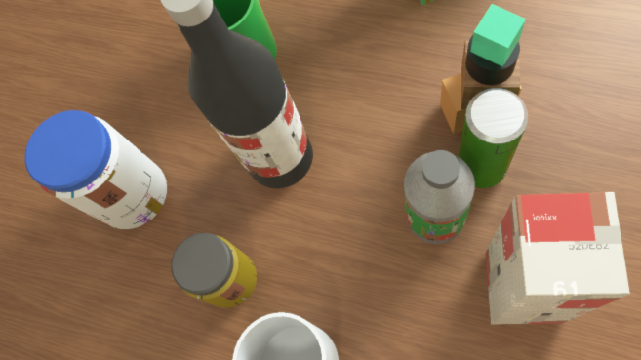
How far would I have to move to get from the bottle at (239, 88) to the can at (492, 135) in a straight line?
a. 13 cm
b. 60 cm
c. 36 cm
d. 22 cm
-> d
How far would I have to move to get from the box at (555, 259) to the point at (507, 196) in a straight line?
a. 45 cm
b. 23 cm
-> b
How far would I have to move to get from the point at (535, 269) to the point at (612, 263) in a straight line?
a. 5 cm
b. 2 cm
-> a
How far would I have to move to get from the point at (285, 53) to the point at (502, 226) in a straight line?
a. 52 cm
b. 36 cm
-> b
